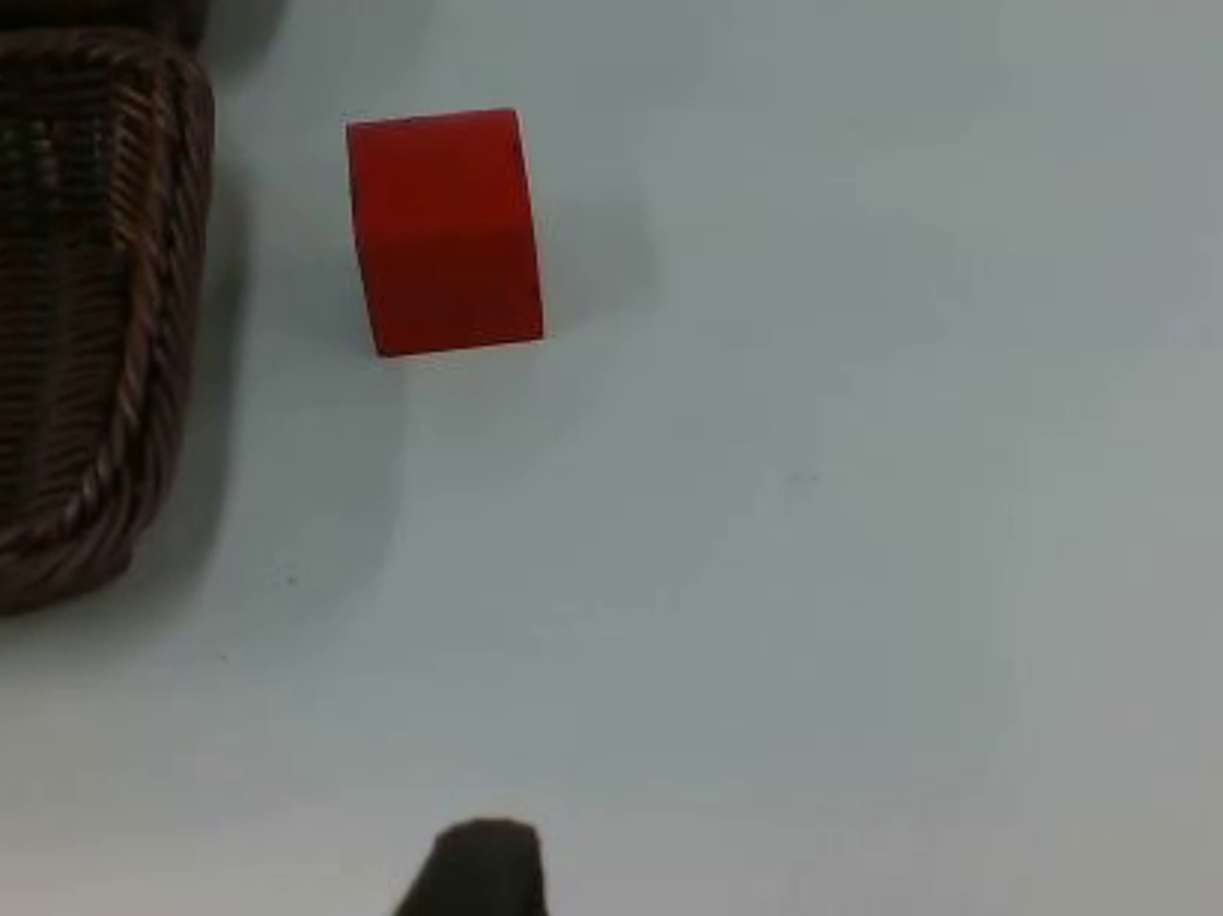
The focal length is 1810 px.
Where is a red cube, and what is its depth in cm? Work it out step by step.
Pixel: (445, 231)
Edge pixels: (432, 117), (457, 346)
Size in the image = √((457 − 432)² + (346 − 117)²) = 230 px
Real size ≈ 6.5 cm
Depth = focal length × real size / size in the image = 1810 × 6.5 / 230 = 51.2 cm
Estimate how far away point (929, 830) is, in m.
0.425
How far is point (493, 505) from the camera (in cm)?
49.2
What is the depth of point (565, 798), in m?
0.433
